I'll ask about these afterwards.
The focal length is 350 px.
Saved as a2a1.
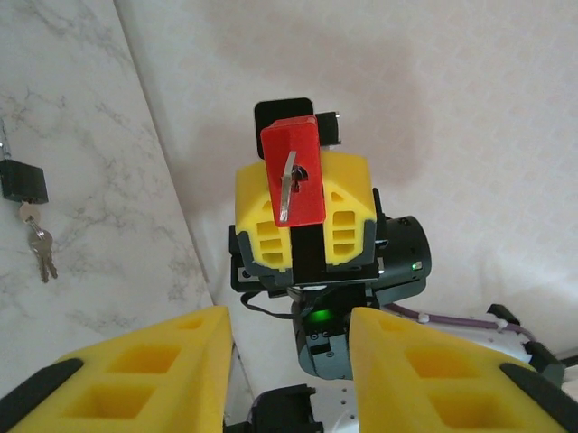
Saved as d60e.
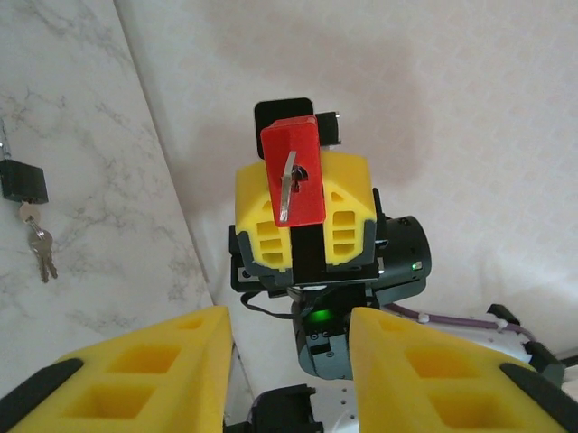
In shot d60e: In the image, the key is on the left.
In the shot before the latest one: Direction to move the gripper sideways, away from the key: right.
